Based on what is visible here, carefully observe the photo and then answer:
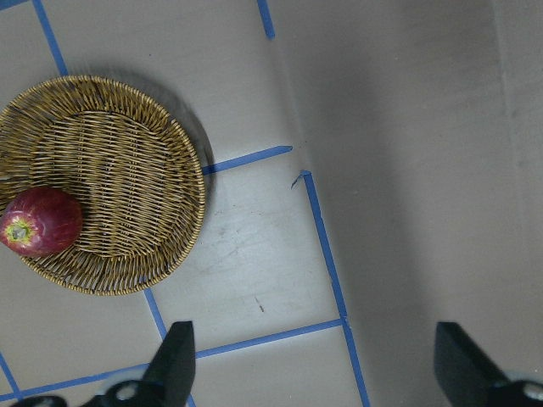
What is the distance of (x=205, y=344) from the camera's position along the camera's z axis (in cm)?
51.6

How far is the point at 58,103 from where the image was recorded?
0.43 metres

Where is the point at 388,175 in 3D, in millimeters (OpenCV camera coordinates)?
(133, -32, 463)

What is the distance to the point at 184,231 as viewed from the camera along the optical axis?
1.515 ft

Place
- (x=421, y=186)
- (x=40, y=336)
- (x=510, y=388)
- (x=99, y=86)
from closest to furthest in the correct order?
(x=510, y=388), (x=99, y=86), (x=421, y=186), (x=40, y=336)

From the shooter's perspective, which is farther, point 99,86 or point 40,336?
point 40,336

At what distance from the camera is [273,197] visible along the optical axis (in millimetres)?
471

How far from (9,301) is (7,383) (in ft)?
0.41

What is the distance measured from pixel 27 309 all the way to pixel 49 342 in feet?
0.17

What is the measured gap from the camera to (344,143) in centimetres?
45.6

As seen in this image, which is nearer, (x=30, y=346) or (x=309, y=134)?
(x=309, y=134)

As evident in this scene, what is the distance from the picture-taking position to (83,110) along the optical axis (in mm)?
438

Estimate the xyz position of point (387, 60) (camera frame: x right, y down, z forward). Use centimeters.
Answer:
(12.4, -15.8, 43.5)

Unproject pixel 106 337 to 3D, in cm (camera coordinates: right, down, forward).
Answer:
(-22.2, 17.8, 51.5)

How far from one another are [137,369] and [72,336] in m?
0.10

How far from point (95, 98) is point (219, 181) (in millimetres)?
162

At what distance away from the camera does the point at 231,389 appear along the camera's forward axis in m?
0.53

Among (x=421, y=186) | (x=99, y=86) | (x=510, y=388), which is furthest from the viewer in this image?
(x=421, y=186)

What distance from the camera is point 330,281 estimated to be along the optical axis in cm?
49.3

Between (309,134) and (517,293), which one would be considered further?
(517,293)

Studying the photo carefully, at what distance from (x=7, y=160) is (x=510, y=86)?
57.3 cm

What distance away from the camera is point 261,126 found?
45.2 centimetres

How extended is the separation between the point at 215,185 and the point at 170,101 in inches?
4.29
